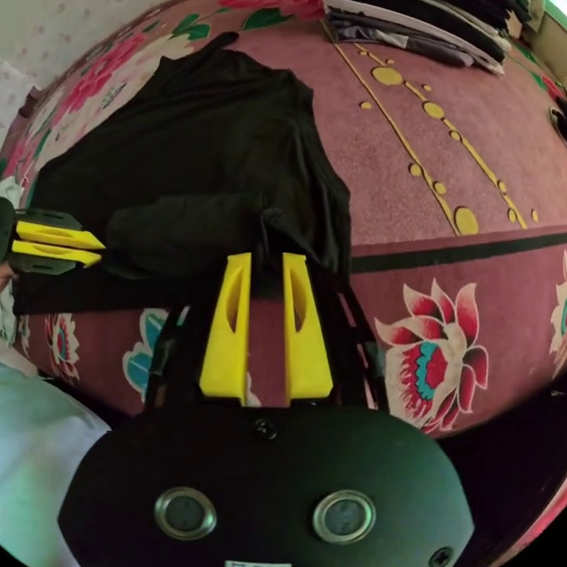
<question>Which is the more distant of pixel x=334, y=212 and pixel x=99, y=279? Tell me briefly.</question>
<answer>Probably pixel x=99, y=279.</answer>
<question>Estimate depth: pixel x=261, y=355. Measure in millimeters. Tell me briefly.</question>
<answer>About 201 mm from the camera.</answer>
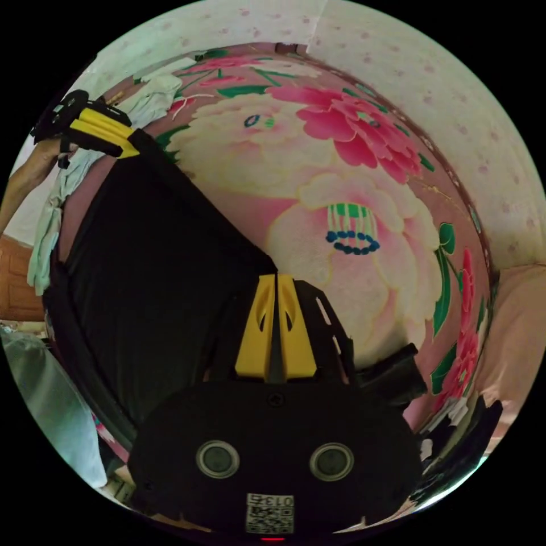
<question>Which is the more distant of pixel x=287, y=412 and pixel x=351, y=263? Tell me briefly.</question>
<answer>Probably pixel x=351, y=263.</answer>
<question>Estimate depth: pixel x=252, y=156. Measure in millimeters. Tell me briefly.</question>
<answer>About 207 mm from the camera.</answer>
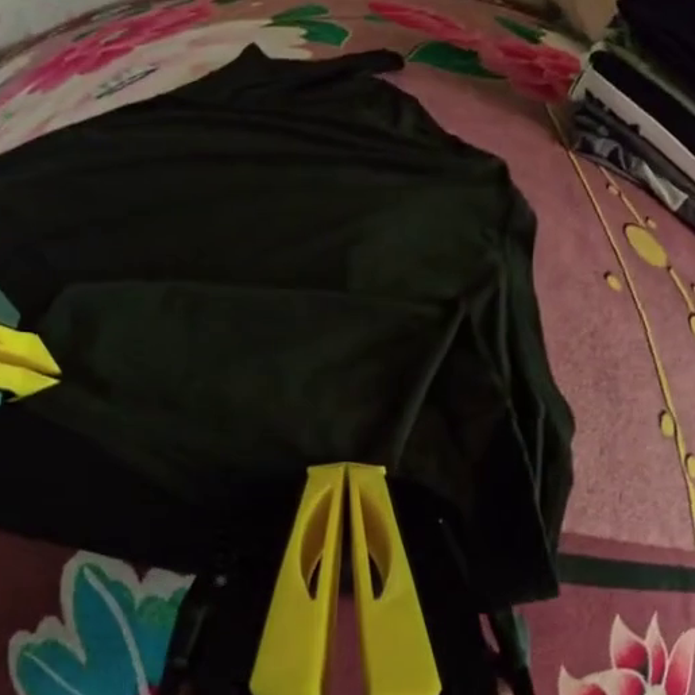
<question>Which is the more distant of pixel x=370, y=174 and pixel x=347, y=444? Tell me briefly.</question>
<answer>Probably pixel x=370, y=174.</answer>
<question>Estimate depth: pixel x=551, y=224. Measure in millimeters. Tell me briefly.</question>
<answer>About 260 mm from the camera.</answer>
